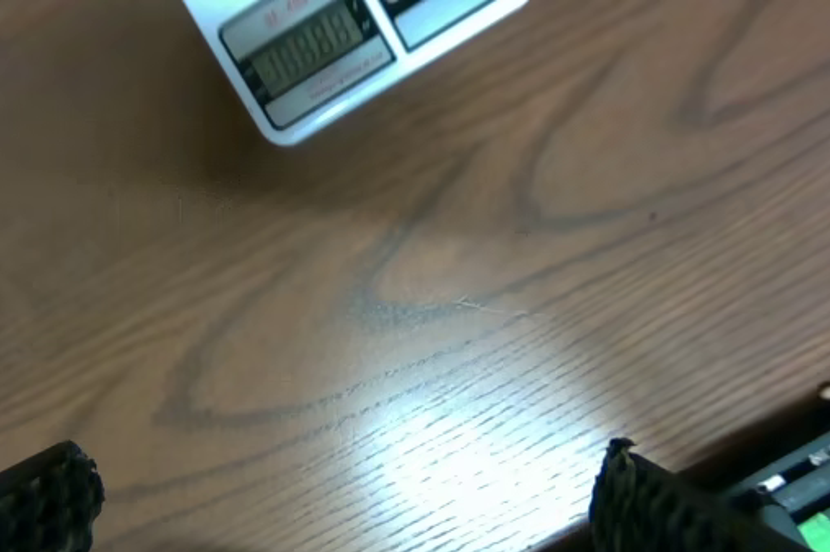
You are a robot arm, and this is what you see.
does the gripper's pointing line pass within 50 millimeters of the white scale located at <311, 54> No.
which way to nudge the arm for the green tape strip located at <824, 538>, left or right My answer: right.
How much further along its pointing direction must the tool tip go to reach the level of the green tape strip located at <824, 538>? 10.7 centimeters.
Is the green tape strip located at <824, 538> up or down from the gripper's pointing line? It's down in the gripper's frame.
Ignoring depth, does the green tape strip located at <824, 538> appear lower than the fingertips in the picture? Yes.
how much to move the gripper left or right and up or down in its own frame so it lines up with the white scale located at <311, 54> Go 1.8 centimeters to the left and 6.4 centimeters up.
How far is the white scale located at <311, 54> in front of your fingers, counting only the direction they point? It's 20.5 centimeters.
